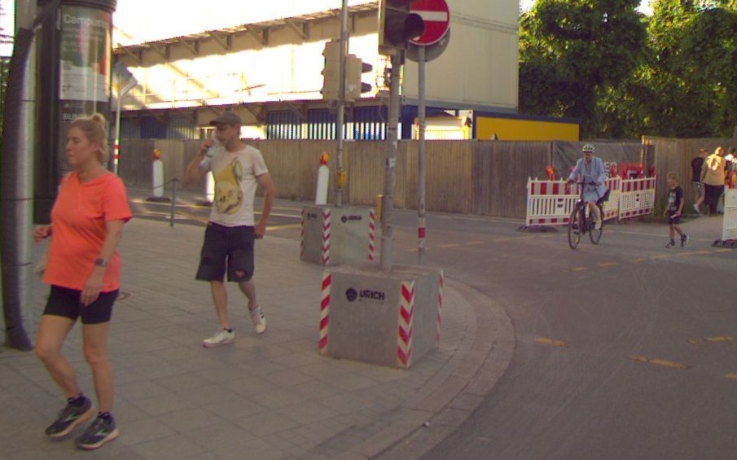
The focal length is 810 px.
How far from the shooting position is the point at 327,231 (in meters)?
10.8

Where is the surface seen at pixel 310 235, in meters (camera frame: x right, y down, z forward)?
(-0.78, 0.06, 11.27)

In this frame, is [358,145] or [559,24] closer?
[358,145]

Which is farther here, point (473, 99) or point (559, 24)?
point (559, 24)

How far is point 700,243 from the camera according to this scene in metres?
14.5

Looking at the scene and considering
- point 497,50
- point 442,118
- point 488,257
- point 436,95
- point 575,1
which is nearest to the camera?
point 488,257

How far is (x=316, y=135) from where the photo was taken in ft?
92.8

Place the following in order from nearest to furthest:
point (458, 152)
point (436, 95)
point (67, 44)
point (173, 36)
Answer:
point (67, 44)
point (458, 152)
point (436, 95)
point (173, 36)

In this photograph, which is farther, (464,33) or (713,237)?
(464,33)

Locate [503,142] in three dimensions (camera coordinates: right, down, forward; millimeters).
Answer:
(3605, -2213, 21091)

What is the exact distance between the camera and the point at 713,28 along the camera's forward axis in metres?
25.4

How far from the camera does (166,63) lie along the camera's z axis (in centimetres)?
3558

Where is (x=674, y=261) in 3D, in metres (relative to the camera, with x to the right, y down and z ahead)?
(4.41, 0.44, 11.50)

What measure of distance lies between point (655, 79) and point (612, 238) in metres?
23.8

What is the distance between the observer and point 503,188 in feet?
69.5

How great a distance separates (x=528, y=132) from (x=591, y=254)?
1322cm

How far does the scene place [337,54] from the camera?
27.2 meters

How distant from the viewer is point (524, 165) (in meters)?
20.7

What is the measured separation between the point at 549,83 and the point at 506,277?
22689 mm

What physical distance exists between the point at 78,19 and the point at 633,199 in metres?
13.5

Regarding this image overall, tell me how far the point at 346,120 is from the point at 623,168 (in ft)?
33.0

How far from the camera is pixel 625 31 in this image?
30572 mm

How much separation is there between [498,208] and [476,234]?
6441mm
